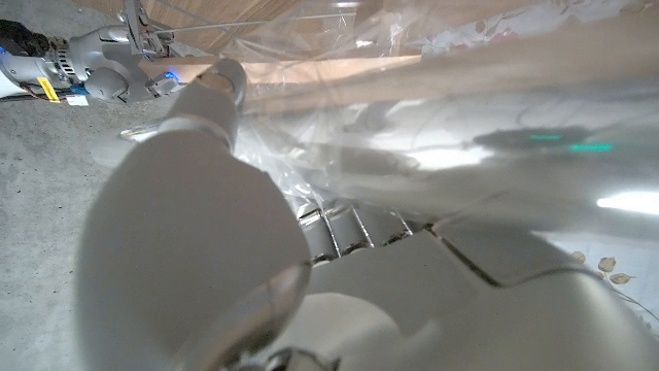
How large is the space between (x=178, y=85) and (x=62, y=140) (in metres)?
0.623

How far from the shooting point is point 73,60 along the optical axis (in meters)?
0.308

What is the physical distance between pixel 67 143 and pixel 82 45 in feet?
1.733

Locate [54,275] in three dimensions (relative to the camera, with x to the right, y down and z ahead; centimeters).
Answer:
(-76.3, 21.9, 64.8)

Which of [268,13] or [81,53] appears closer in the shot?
[81,53]

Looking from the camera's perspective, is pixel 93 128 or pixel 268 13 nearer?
pixel 268 13

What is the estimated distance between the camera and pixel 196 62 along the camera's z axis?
30.1 centimetres

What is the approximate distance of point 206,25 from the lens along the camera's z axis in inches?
25.77

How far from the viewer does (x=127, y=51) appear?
0.311 meters

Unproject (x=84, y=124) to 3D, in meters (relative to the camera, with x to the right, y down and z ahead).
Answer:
(-0.698, -0.179, 0.668)

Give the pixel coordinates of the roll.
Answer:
[484, 123]

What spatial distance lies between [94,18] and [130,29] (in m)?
0.623

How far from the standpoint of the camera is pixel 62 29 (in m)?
0.603

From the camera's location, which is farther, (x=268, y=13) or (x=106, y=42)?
(x=268, y=13)

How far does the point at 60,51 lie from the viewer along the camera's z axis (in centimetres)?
30.4

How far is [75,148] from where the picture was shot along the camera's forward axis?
2.160 feet

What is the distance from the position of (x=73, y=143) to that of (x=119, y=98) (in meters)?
0.558

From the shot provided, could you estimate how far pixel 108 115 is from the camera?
0.698 metres
